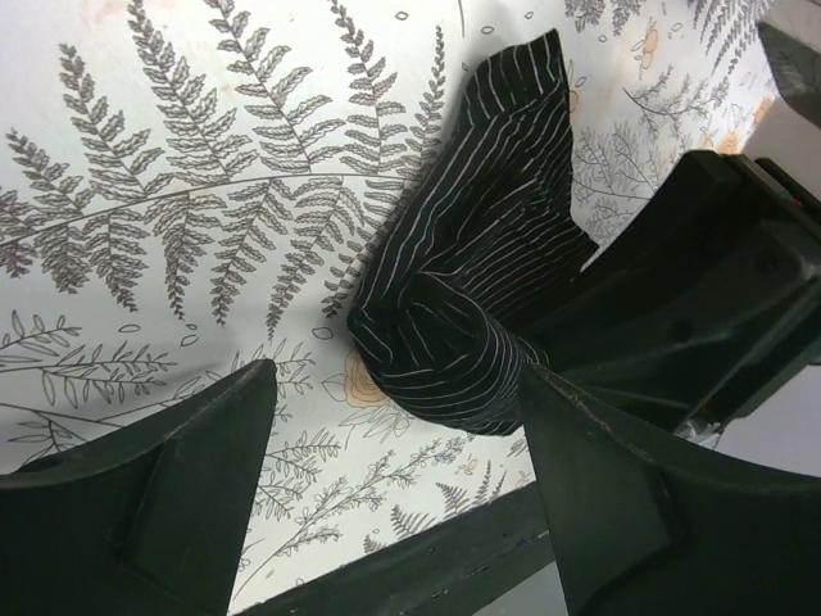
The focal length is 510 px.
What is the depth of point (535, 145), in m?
0.19
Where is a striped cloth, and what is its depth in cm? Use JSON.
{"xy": [485, 243], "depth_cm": 18.3}
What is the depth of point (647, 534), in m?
0.07
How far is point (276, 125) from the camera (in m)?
0.14
